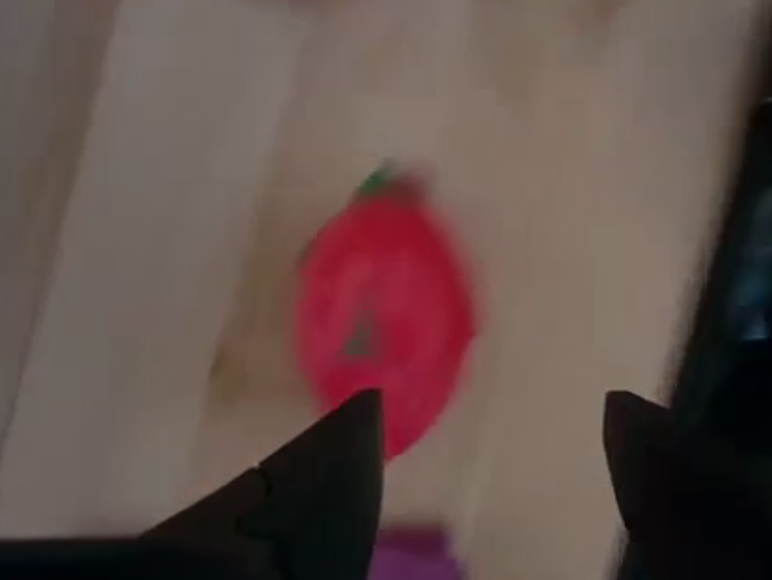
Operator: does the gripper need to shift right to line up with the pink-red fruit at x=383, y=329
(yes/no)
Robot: no
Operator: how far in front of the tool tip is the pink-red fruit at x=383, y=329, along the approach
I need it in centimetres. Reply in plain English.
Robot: Along the tool axis, the pink-red fruit at x=383, y=329 sits beyond the tool tip by 4.2cm.
